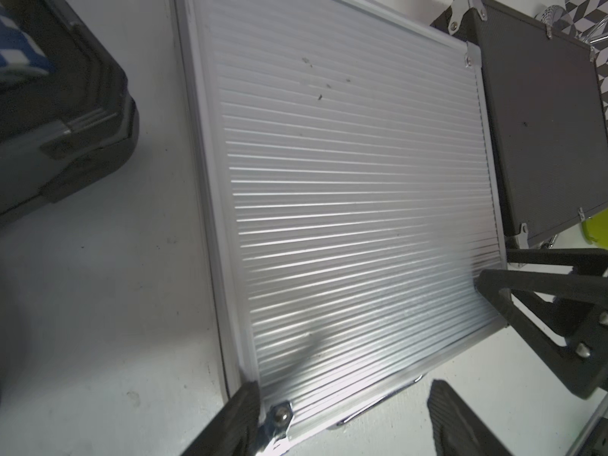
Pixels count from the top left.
What's the camera depth reading for the ribbed case at (x=363, y=182)? Answer in a sentence. -> As far as I can tell, the ribbed case at (x=363, y=182) is 5.3 inches from the camera.
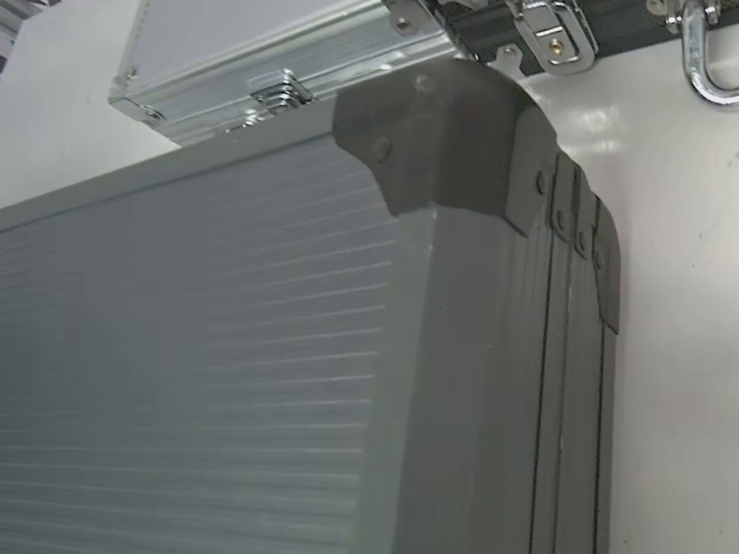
What's the camera depth reading for the large ribbed black case at (x=122, y=454)? Answer in a sentence. -> As far as I can tell, the large ribbed black case at (x=122, y=454) is 6.9 inches from the camera.
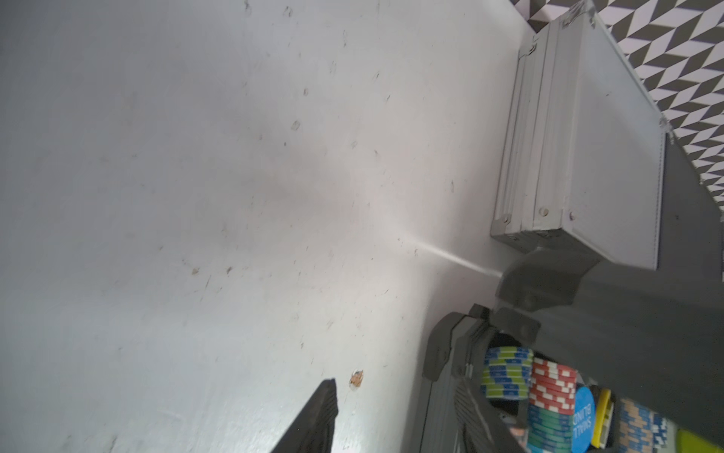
What's the camera depth reading for the small silver case at (x=611, y=157)? Answer in a sentence. -> As far as I can tell, the small silver case at (x=611, y=157) is 9.3 inches from the camera.
